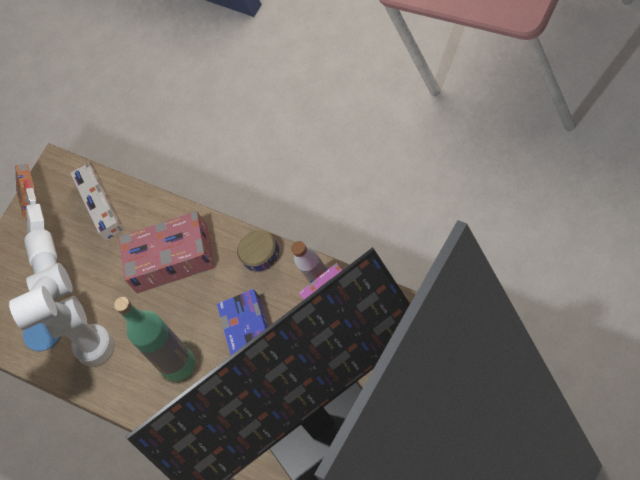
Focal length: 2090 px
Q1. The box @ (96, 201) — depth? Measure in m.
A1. 4.54 metres.

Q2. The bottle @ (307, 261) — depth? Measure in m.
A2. 4.21 metres.

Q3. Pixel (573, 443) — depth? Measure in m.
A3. 4.55 metres.

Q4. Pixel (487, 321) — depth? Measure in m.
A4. 3.94 metres.

